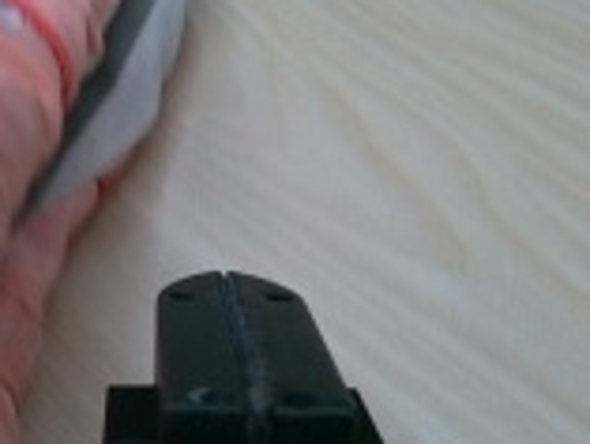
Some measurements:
Input: Range to point (543, 223) (centimetres)? No need to be exact. Write numbers in words.
Output: twenty-one centimetres
Input: Guess how far point (295, 84) is from the lens. (Unit: centimetres) No need to be exact. Write numbers in words.
Output: twenty-three centimetres
Input: Distance, point (295, 84) to point (486, 39) (centimetres)? No need to be exact. Write numbers in words.
Output: six centimetres
